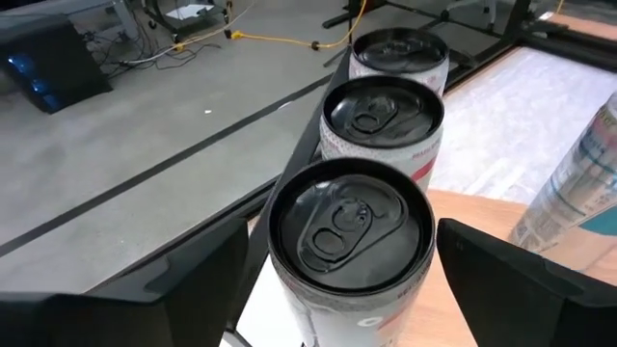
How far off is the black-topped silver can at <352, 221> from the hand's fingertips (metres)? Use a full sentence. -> The black-topped silver can at <352, 221> sits 0.008 m from the gripper's fingertips.
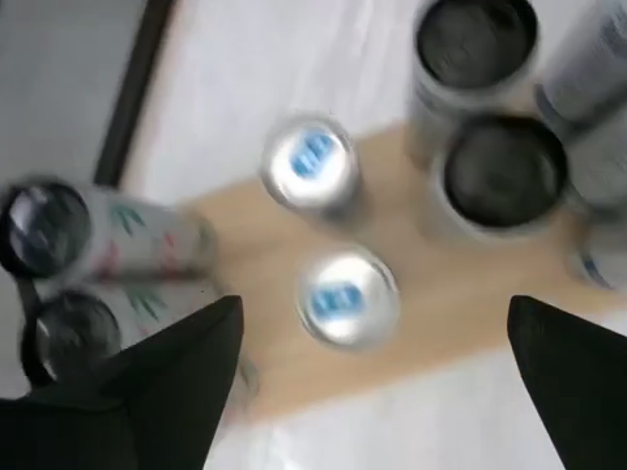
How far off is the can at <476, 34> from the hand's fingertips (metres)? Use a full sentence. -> The can at <476, 34> sits 0.150 m from the gripper's fingertips.
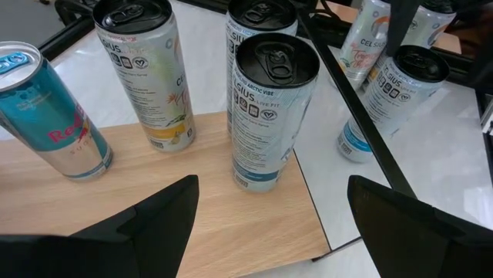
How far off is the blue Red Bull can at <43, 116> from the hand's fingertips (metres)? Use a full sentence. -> The blue Red Bull can at <43, 116> sits 0.185 m from the gripper's fingertips.
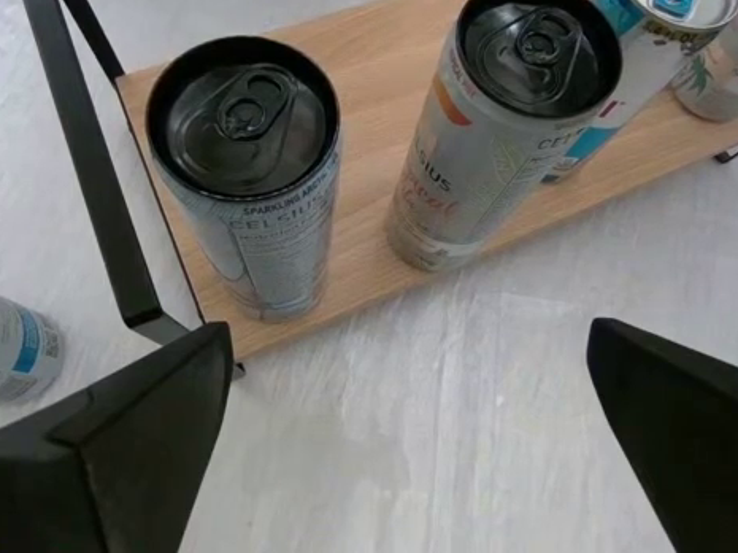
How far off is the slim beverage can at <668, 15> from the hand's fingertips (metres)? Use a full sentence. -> The slim beverage can at <668, 15> sits 0.187 m from the gripper's fingertips.
